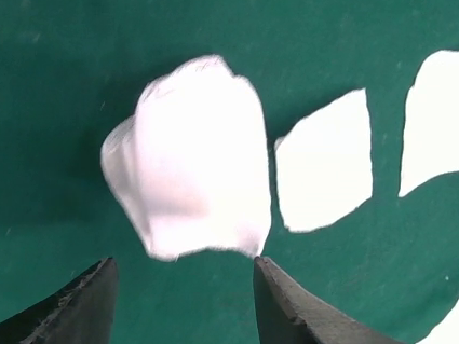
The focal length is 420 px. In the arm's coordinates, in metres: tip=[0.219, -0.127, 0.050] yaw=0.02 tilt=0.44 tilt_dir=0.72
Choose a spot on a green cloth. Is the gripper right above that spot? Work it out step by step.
Green cloth: pixel (11, 43)
Spot straight below the gripper: (169, 228)
Error right in the image ≈ -0.043 m
Error up in the image ≈ 0.070 m
Image right, in the arm's axes = (cos(yaw), sin(yaw)) = (cos(0.02), sin(0.02)) = (1.000, 0.020)
Image up, in the arm's axes = (-sin(yaw), cos(yaw)) = (-0.020, 1.000)
Move = error right * image right + error up * image up = -0.043 * (1.000, 0.020) + 0.070 * (-0.020, 1.000) = (-0.044, 0.069) m
Goal = tip + move = (0.219, -0.127) + (-0.044, 0.069) = (0.175, -0.058) m
Length of the move = sqrt((-0.044)^2 + 0.069^2) = 0.082 m
Lined up (within 0.02 m)? 0.082 >= 0.02, so no
